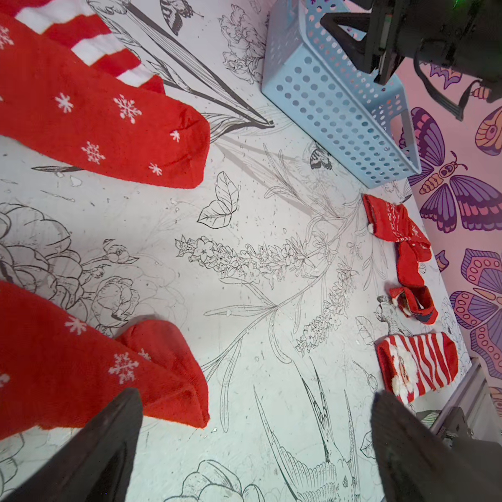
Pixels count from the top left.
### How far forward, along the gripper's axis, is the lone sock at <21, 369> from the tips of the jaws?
1.5 inches

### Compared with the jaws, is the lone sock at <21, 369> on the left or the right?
left

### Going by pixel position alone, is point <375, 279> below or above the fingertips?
above

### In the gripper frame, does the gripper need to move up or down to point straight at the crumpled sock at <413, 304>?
down

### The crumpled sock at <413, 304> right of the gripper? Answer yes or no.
yes

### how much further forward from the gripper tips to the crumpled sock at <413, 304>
10.9 inches

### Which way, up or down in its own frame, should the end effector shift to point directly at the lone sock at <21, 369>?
down

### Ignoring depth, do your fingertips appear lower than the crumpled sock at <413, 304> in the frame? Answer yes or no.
yes

